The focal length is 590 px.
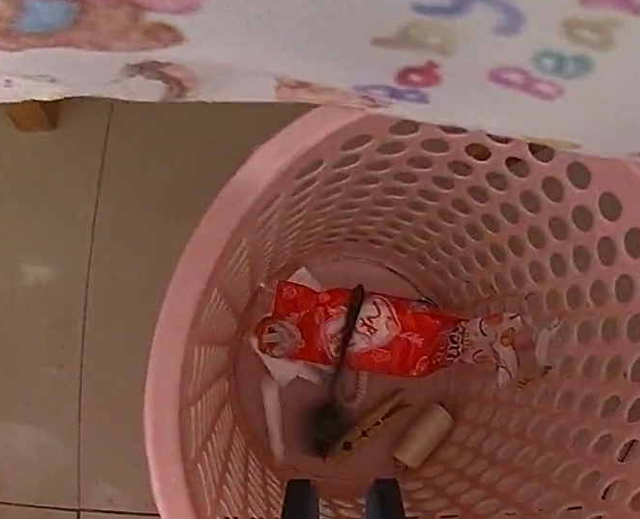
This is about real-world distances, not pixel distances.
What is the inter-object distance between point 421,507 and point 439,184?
203mm

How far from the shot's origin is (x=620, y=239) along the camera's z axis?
25.2cm

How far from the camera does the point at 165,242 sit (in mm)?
387

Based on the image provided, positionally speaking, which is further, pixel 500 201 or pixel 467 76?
pixel 500 201

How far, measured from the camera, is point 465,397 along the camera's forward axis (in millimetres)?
400

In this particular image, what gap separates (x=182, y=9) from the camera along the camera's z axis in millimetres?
54

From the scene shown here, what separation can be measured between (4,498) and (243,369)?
19.7 cm

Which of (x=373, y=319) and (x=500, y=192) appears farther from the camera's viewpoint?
(x=373, y=319)

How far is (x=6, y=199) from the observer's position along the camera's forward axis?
365mm

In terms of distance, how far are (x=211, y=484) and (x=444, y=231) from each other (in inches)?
8.09

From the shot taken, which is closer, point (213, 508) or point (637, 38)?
point (637, 38)

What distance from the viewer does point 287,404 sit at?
1.256 feet

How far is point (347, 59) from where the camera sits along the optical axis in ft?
0.212

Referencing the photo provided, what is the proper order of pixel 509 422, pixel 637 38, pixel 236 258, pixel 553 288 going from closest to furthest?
pixel 637 38 → pixel 236 258 → pixel 553 288 → pixel 509 422

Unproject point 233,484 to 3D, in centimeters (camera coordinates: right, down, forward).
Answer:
(-4.1, 10.4, 25.9)

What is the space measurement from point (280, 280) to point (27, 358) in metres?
0.180

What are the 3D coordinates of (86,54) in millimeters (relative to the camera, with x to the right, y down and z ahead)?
(-29, -26, 66)

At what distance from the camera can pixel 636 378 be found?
0.863ft

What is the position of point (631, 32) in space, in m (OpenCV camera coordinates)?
(0.030, -0.023, 0.049)

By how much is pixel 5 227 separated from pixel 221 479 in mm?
246

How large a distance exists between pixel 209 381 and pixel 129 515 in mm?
192

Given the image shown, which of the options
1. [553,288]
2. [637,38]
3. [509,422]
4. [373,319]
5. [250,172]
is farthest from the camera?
[373,319]

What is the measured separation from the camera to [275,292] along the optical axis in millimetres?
372
